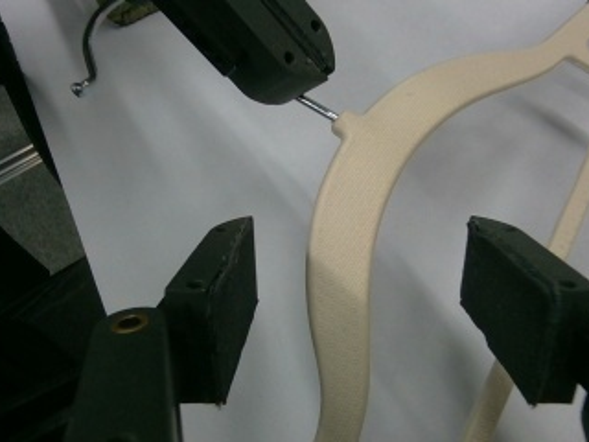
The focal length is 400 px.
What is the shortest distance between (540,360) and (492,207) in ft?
0.281

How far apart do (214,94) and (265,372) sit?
135mm

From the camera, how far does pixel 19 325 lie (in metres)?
0.296

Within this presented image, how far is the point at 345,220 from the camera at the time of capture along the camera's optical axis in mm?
97

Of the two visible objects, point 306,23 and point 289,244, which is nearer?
point 306,23

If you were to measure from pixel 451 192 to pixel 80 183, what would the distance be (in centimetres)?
16.2

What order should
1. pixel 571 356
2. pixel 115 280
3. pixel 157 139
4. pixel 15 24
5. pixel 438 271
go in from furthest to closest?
pixel 15 24 > pixel 157 139 > pixel 115 280 > pixel 438 271 > pixel 571 356

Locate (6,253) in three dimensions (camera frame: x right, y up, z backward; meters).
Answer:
(-0.272, -0.031, -0.399)

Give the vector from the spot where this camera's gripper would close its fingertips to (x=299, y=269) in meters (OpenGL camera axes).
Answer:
(-0.016, -0.011, -0.032)

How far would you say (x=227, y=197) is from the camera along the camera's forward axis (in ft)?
0.547

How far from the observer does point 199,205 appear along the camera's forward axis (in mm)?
168

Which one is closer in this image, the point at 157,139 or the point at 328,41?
the point at 328,41

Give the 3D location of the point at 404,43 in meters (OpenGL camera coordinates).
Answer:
(0.054, 0.087, -0.191)

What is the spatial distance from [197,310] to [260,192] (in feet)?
0.330

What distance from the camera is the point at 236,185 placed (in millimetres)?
169

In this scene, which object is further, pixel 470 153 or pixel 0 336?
pixel 0 336

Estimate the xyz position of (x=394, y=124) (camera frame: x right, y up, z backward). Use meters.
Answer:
(0.026, 0.025, -0.103)

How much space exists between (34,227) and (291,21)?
123.3cm

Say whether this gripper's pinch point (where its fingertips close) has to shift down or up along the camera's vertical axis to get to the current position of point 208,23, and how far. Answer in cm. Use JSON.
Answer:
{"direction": "up", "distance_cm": 5.4}

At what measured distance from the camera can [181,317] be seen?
0.225 feet

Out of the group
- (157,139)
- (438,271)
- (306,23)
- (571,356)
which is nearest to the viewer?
(571,356)

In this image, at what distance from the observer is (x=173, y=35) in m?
0.232

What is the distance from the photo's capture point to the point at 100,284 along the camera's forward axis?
0.159 meters

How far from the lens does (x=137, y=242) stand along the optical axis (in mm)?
165

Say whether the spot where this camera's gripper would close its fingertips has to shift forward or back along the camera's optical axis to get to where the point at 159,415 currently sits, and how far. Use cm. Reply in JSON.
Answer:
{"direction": "back", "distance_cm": 6.2}

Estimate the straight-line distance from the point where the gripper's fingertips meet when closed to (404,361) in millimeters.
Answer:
41
